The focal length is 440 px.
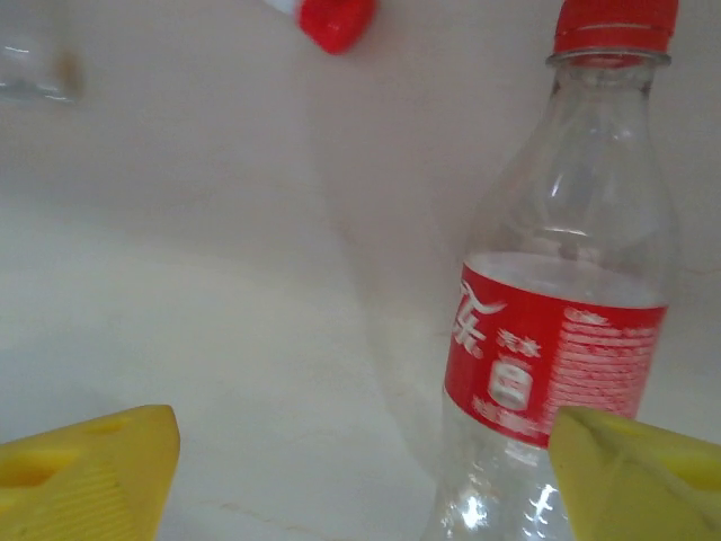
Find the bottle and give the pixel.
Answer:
(563, 293)

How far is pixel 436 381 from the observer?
20.5 cm

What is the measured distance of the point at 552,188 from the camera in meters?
0.171

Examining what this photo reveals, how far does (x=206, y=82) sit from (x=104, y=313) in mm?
169

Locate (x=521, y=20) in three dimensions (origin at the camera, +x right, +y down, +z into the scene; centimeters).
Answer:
(6.1, -9.4, 16.5)

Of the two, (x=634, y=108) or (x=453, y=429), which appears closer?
(x=634, y=108)

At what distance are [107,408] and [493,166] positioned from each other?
11.89 inches

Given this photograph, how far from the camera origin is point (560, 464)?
0.091 meters

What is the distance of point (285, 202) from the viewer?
0.221 metres

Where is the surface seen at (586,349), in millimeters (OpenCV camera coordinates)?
(62, 21, 119)

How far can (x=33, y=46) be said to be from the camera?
0.257 meters

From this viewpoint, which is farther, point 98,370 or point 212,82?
point 98,370

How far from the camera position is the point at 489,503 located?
0.205m

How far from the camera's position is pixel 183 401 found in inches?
10.94

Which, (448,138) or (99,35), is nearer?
(448,138)

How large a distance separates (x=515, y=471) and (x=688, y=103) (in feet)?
0.526

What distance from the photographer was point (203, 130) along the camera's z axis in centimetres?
23.4

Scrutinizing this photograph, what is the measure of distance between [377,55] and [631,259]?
5.15 inches
